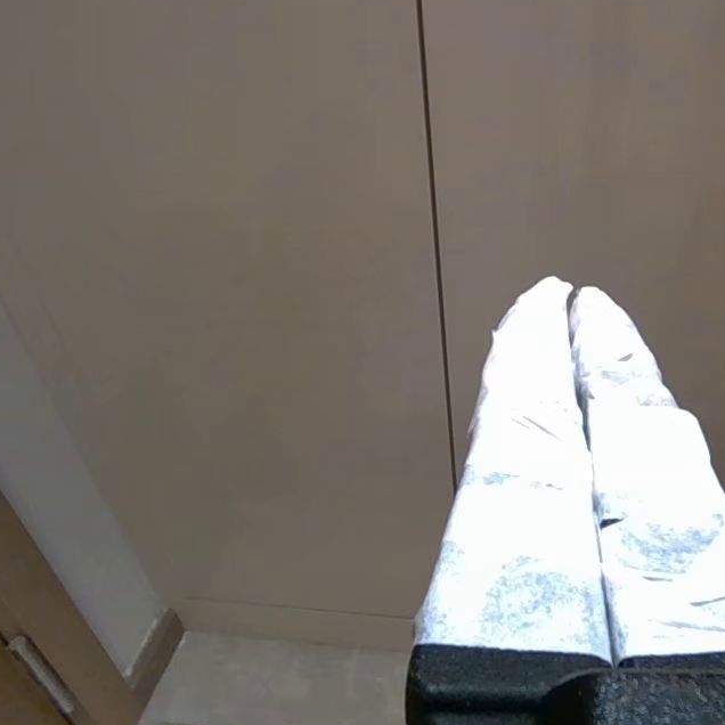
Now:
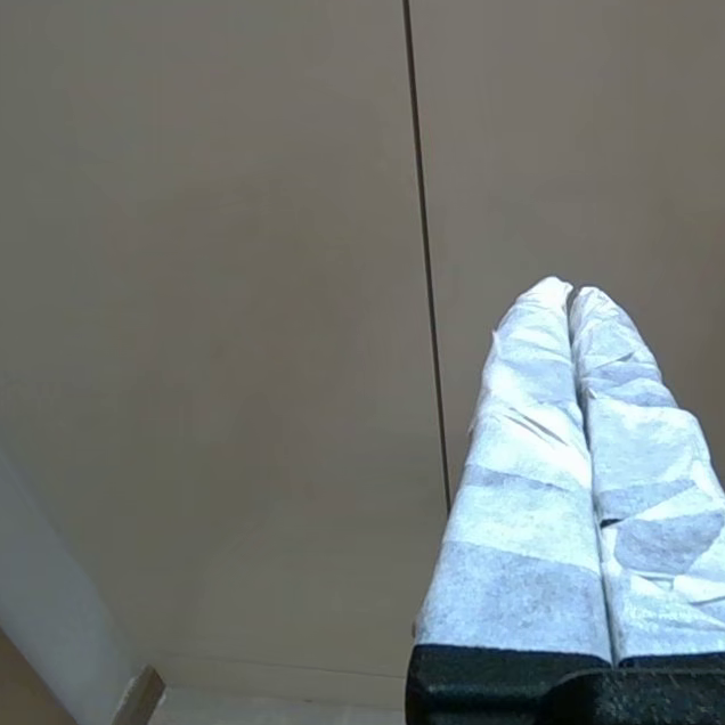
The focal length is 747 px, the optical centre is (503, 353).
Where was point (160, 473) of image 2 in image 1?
[188, 417]
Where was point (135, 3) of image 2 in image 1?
out of view
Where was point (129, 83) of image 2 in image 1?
[174, 50]
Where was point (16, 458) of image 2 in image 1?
[57, 403]
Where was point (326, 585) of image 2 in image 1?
[339, 525]
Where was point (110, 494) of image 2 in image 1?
[141, 438]
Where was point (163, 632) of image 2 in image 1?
[186, 576]
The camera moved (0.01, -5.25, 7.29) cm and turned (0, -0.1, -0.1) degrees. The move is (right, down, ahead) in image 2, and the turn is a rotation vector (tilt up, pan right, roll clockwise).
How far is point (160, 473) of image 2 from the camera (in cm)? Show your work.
Same point in image 1: (188, 417)
Lens distortion: small
With the camera's turn undone = (188, 417) rotated by (0, 0.1, 0.1) degrees = (189, 416)
Parallax in y = 416 − 473 = -57 px
Pixels from centre = 416 − 353 = 63 px
Depth = (focal length × move down − pixels from centre × move ahead) / parallax = (747 × (-5.25) − 63 × 7.29) / (-57) = (-3921.75 − 459.27) / (-57) = -4381.02 / (-57) = 76.9 cm
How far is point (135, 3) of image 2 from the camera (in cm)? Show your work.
Same point in image 1: out of view, so can't triangulate
Depth ≈ 46.8 cm
